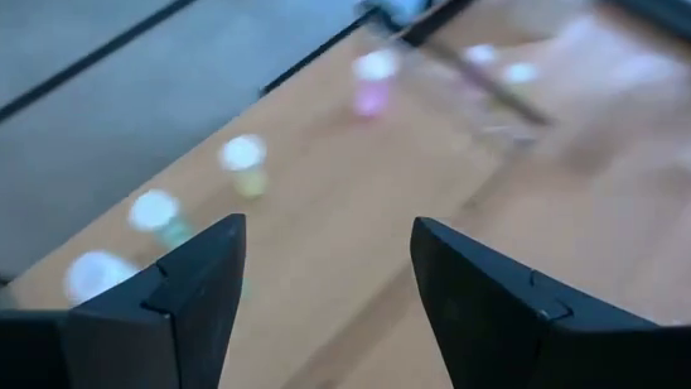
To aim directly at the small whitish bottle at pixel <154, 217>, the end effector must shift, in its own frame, down.
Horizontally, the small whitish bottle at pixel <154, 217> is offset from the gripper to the left.
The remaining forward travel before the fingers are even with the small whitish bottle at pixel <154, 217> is 148 mm.
